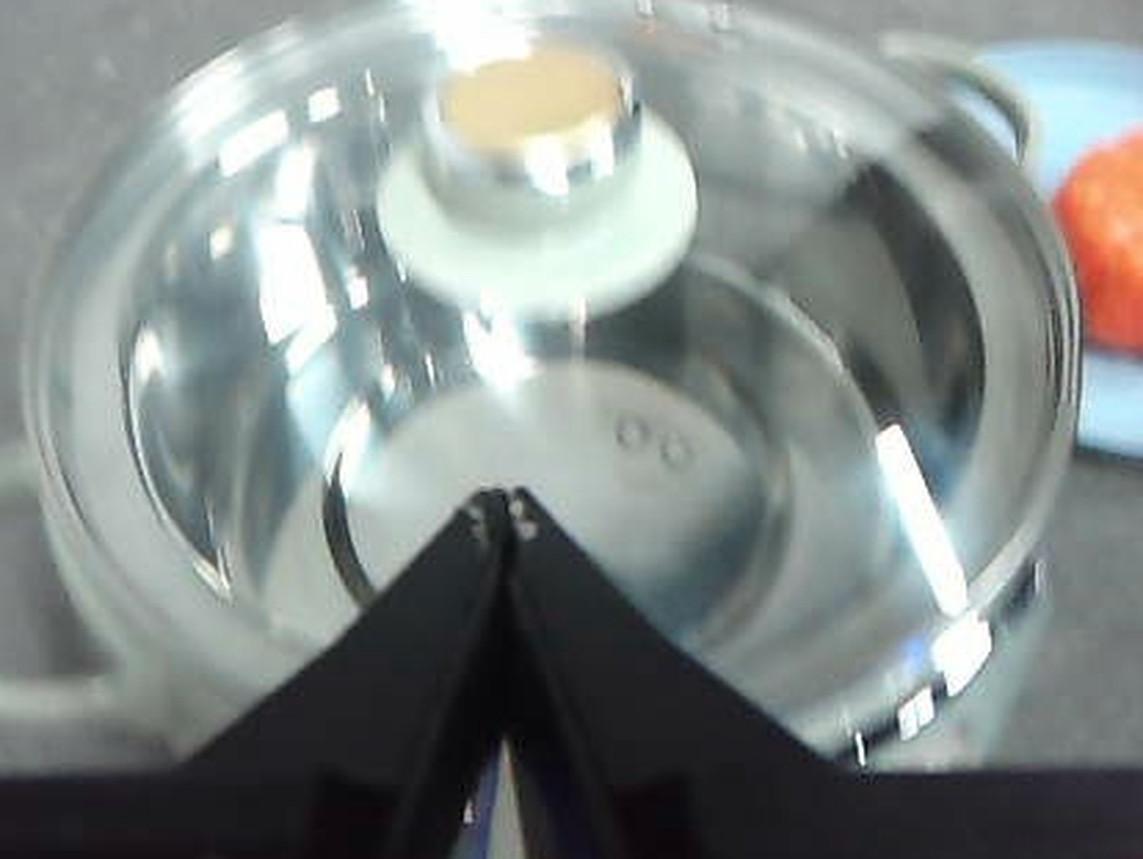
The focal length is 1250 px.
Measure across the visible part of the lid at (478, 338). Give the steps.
Real size ≈ 24.1 cm
Edges: (33, 303), (1076, 387)
Size in the image = √((1076 − 33)² + (387 − 303)²) = 1046 px
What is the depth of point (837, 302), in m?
0.355
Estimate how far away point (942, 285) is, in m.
0.317
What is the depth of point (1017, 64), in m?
0.519
